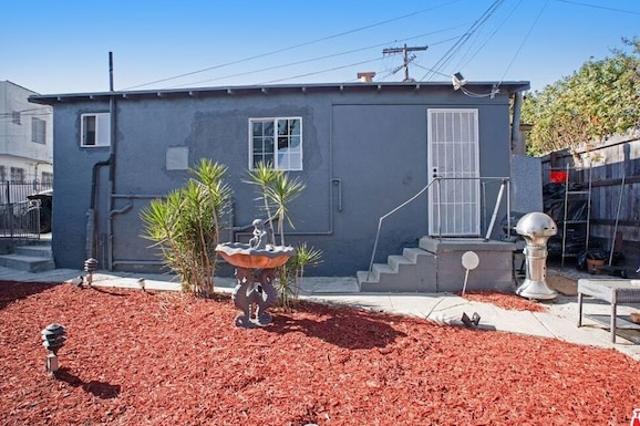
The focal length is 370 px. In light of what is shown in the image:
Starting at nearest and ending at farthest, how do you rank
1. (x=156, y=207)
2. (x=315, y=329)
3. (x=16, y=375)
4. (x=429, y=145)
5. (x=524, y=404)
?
(x=524, y=404), (x=16, y=375), (x=315, y=329), (x=156, y=207), (x=429, y=145)

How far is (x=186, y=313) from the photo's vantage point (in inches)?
184

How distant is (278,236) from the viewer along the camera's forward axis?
24.3 feet

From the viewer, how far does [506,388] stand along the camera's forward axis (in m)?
2.76

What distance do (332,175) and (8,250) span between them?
8.48 metres

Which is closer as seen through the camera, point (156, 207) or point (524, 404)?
point (524, 404)

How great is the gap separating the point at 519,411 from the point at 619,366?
145cm

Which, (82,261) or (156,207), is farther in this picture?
(82,261)

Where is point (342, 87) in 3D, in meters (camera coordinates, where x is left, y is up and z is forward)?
(-0.44, 2.41, 7.18)

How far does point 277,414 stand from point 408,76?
14530mm

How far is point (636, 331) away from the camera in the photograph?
412 cm

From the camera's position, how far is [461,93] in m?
7.12

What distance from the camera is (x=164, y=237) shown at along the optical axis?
524cm

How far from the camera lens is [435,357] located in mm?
3322

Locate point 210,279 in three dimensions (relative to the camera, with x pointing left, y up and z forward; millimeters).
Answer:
(1561, -952, 5401)

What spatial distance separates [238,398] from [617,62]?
16.6m

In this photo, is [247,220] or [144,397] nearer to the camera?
[144,397]

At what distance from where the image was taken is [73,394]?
281 centimetres

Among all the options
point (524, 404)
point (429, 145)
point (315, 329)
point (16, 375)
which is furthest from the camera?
point (429, 145)

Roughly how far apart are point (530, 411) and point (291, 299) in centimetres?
294

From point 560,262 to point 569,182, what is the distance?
1.98 m

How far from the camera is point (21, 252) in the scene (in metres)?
9.09

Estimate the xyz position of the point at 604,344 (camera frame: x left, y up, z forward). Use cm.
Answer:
(-287, -133, 371)
